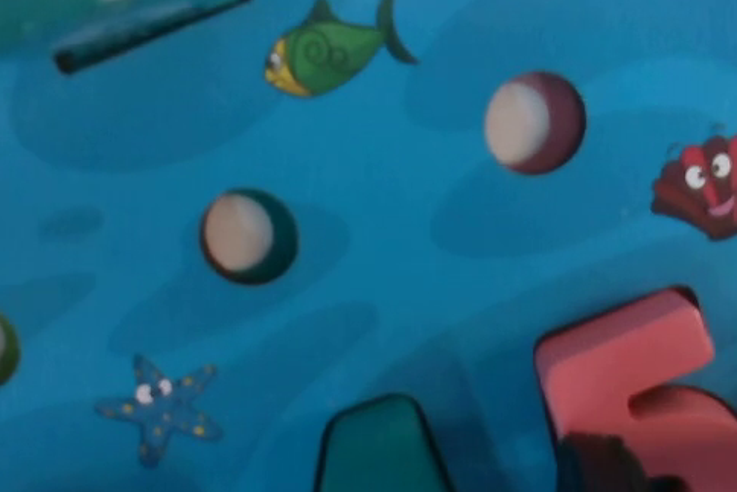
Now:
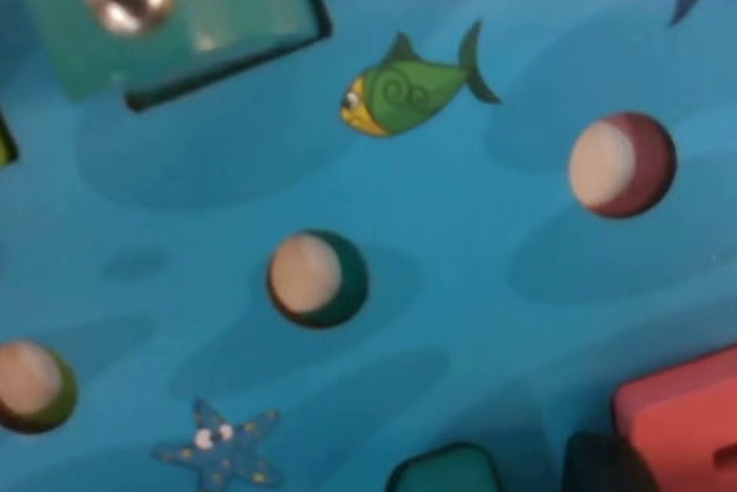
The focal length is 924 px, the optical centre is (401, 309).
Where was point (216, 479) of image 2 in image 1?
[158, 433]
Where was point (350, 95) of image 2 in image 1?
[273, 56]
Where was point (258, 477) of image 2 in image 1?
[198, 431]
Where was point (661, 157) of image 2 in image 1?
[573, 116]
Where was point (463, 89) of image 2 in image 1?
[382, 49]
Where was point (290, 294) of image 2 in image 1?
[223, 252]
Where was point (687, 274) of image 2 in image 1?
[600, 227]
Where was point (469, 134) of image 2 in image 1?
[389, 94]
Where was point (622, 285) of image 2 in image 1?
[539, 239]
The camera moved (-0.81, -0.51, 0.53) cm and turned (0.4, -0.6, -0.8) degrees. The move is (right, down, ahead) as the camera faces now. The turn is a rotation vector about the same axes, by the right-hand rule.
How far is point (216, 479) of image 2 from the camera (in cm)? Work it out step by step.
Same point in image 1: (158, 433)
Lens distortion: small
Corrected for the turn = (158, 433) rotated by (-0.4, 0.6, 0.8) degrees = (166, 436)
Disparity in x = 166 - 216 = -50 px
Pixels from centre = 166 - 401 = -235 px
Depth = (focal length * move right - pixels from centre * move ahead) / disparity = (924 * (-0.81) - (-235) * 0.53) / (-50) = (-748.44 - (-124.55)) / (-50) = -623.89 / (-50) = 12.5 cm
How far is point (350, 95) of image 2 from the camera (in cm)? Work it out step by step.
Same point in image 1: (273, 56)
Lens distortion: small
Corrected for the turn = (273, 56) rotated by (-0.4, 0.6, 0.8) degrees = (287, 62)
Disparity in x = 287 - 350 = -63 px
Pixels from centre = 287 - 401 = -114 px
Depth = (focal length * move right - pixels from centre * move ahead) / disparity = (924 * (-0.81) - (-114) * 0.53) / (-63) = (-748.44 - (-60.42)) / (-63) = -688.02 / (-63) = 10.9 cm
